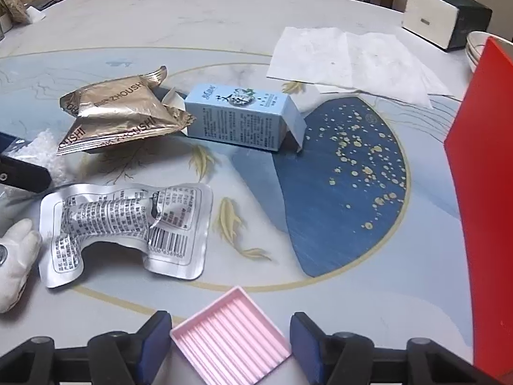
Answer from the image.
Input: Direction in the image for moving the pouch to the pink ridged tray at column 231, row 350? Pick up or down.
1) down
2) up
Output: 1) down
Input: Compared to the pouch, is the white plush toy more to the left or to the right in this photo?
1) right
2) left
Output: 2) left
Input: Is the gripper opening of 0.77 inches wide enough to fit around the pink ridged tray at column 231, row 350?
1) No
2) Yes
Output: 1) No
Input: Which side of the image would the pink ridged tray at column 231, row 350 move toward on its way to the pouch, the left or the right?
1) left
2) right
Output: 1) left
